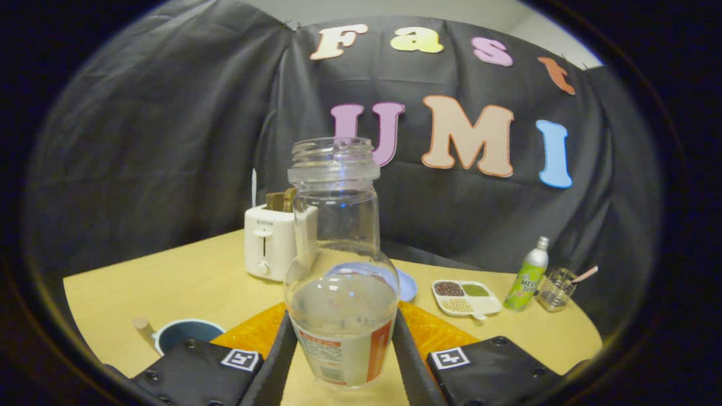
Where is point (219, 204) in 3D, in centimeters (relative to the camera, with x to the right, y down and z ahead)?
(-55.2, -0.3, 72.4)

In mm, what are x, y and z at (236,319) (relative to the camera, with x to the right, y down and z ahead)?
(-204, 218, 264)

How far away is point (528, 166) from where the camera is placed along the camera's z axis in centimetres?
59.8

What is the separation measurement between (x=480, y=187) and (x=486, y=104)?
0.37m

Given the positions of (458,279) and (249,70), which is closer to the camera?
(458,279)

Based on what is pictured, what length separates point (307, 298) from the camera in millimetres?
90

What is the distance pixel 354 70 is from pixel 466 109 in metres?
0.52

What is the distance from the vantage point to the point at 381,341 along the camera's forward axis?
0.311 feet

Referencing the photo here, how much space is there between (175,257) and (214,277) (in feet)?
0.58

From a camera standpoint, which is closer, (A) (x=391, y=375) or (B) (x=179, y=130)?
(A) (x=391, y=375)

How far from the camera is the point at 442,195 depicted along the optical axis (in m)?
0.72

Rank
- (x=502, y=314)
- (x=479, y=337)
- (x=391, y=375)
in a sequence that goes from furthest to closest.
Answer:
(x=502, y=314), (x=479, y=337), (x=391, y=375)

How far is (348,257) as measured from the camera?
0.09 metres

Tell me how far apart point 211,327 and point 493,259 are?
0.83 meters

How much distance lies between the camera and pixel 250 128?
0.82 metres

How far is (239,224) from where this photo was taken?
0.83 metres

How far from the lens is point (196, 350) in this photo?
49mm

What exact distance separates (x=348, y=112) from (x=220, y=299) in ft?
2.78

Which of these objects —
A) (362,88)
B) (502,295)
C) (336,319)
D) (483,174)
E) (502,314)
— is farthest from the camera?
(362,88)

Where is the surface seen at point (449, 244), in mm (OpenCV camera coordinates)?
(322, 168, 728)

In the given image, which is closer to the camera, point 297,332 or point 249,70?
point 297,332

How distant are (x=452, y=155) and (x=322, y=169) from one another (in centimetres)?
71.8

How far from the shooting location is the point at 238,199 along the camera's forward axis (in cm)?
81.7
